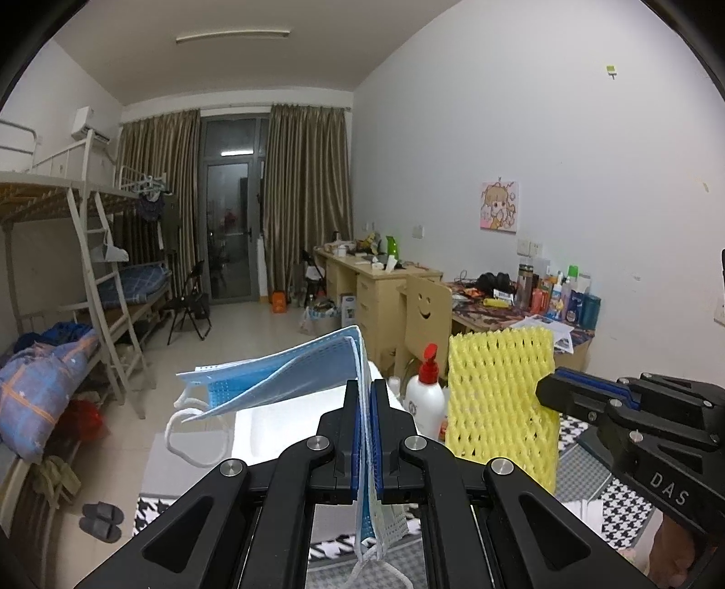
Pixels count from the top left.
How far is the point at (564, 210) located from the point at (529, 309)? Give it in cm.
53.6 cm.
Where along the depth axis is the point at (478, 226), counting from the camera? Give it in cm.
166.7 cm.
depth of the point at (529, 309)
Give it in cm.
117.3 cm.
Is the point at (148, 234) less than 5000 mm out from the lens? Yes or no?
Yes.
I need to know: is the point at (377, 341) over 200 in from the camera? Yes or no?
No.
